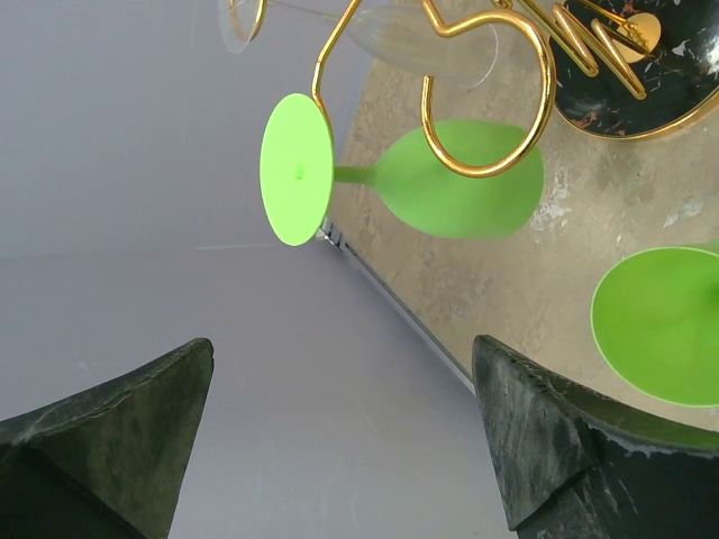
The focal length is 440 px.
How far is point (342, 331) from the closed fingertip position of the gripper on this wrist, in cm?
47.0

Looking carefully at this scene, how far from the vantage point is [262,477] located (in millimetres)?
412

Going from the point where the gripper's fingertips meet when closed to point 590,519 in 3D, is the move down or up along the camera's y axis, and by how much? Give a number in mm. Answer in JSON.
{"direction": "down", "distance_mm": 17}

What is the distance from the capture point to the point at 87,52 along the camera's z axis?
450 millimetres

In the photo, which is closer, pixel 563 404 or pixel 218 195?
pixel 563 404

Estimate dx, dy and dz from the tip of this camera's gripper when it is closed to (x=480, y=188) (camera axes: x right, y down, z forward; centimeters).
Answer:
(7.9, -7.7, 11.9)

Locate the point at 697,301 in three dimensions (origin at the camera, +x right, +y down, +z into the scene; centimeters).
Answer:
(22.0, 1.9, 28.6)

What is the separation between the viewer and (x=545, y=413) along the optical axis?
9.1cm

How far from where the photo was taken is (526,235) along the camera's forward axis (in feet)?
1.51

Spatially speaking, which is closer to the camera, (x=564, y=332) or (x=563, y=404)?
(x=563, y=404)

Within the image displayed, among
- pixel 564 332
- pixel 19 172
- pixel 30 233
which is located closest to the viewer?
pixel 564 332

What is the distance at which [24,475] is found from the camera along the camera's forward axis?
6.5 centimetres

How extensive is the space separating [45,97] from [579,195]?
1.809 ft

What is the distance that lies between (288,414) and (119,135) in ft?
1.25

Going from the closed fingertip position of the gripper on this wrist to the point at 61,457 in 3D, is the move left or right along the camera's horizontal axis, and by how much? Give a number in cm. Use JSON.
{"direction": "left", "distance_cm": 4.3}

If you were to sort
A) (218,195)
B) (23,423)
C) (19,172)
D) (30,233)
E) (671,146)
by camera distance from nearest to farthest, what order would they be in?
1. (23,423)
2. (671,146)
3. (19,172)
4. (30,233)
5. (218,195)

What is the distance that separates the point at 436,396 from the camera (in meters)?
0.57

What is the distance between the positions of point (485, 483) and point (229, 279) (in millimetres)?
427

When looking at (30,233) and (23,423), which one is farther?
(30,233)

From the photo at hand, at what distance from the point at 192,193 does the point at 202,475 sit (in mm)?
377

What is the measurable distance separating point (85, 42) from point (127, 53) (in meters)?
0.04

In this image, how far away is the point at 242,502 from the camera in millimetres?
388

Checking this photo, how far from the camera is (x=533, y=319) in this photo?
46.6 centimetres

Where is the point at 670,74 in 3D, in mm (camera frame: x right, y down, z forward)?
(231, -151, 328)

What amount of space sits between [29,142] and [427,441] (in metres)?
0.55

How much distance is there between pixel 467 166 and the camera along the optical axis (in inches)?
5.80

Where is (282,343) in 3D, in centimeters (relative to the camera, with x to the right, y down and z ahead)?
(-10.6, 9.0, 56.4)
